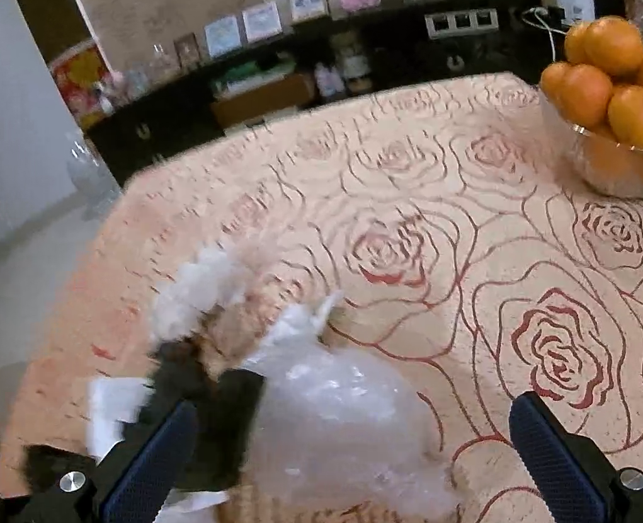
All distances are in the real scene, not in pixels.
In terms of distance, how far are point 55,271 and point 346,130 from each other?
1.645 meters

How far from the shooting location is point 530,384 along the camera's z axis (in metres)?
0.176

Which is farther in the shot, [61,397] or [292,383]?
[61,397]

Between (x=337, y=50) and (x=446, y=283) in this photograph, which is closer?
(x=446, y=283)

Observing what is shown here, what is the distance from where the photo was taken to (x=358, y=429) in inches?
5.72

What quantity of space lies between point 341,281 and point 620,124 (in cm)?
23.0

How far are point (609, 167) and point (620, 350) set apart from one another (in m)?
0.139

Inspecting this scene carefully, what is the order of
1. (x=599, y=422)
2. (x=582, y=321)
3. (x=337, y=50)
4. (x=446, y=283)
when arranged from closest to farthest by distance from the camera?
(x=599, y=422)
(x=582, y=321)
(x=446, y=283)
(x=337, y=50)

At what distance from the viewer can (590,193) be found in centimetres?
26.3

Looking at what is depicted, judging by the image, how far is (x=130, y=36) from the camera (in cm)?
141.8

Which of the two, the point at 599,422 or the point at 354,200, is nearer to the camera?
the point at 599,422

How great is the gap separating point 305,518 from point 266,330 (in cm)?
13.3

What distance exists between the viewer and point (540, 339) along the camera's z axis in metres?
0.192

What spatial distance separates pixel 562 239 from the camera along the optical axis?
23.8cm

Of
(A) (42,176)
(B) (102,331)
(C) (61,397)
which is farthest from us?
(A) (42,176)

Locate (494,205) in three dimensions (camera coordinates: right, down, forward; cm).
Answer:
(13.7, -4.7, 28.7)

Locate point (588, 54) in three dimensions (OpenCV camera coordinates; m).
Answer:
(0.192, -0.161, 0.209)

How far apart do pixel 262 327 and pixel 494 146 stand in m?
0.279

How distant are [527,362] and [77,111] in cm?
216.3

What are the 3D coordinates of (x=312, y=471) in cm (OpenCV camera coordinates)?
(-0.5, 8.8, 14.7)

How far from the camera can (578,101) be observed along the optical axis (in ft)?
0.702

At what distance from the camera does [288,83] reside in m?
1.251

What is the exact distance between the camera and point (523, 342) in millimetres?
195
